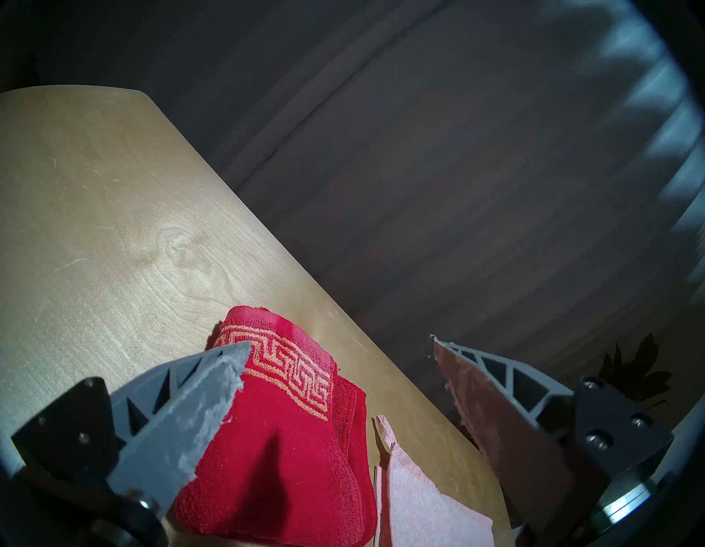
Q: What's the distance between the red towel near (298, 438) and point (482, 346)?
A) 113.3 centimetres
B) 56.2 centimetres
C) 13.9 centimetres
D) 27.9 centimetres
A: A) 113.3 centimetres
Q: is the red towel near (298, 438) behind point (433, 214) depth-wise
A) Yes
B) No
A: B) No
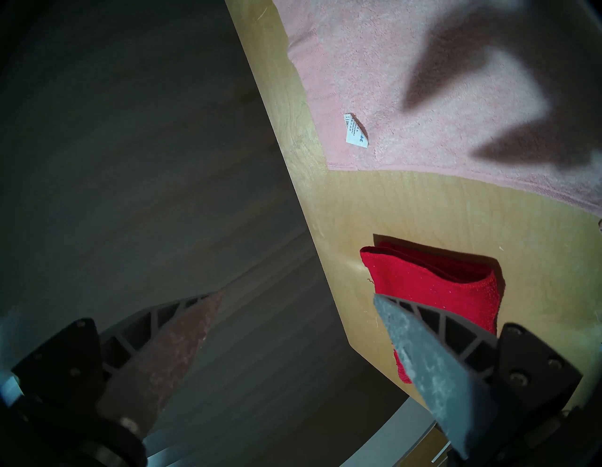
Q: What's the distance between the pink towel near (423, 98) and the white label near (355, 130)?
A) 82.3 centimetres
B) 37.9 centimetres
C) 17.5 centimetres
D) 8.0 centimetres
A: D) 8.0 centimetres
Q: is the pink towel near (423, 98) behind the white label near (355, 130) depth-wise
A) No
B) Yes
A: A) No
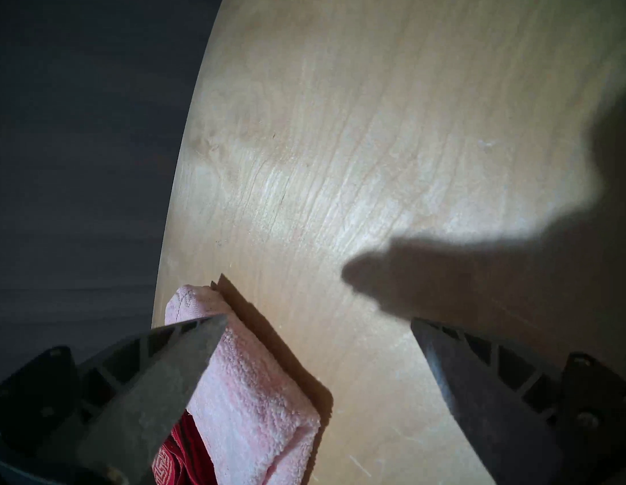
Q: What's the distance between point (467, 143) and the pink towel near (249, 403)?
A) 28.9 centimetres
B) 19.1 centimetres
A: B) 19.1 centimetres
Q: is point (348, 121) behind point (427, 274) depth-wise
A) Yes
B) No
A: A) Yes
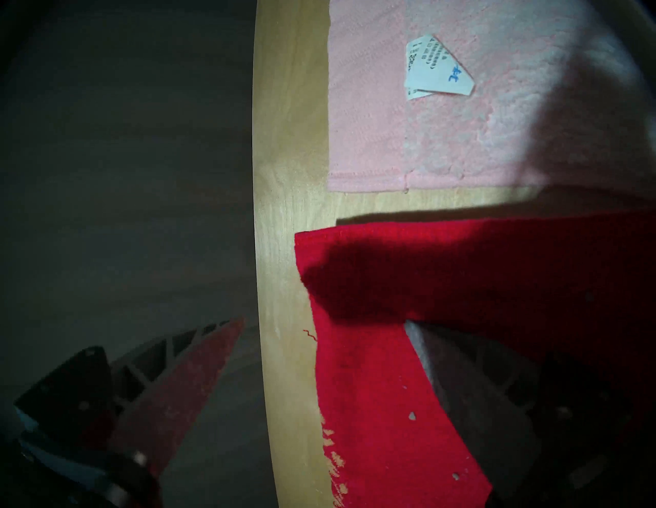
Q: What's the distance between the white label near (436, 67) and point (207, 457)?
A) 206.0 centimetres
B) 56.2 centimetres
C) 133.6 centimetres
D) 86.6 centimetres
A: C) 133.6 centimetres
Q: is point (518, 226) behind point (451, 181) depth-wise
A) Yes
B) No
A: B) No
